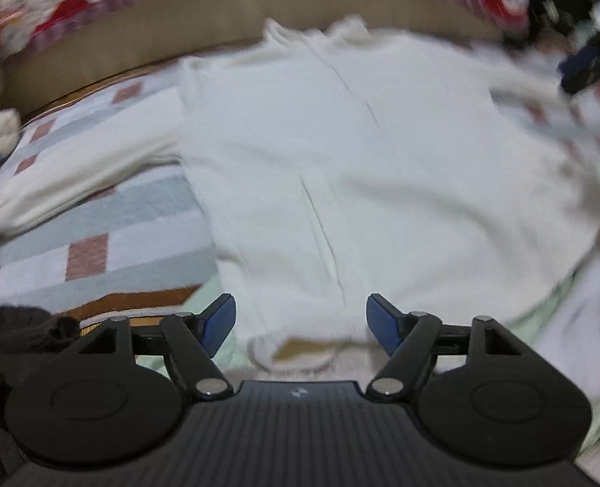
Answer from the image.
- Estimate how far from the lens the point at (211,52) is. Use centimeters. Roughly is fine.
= 55
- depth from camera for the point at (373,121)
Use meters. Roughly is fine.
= 0.36
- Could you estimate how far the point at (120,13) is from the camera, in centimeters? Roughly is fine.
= 42
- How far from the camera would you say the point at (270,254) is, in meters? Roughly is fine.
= 0.26
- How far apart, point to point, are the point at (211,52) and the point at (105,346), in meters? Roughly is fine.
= 0.67
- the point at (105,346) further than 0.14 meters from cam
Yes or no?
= no
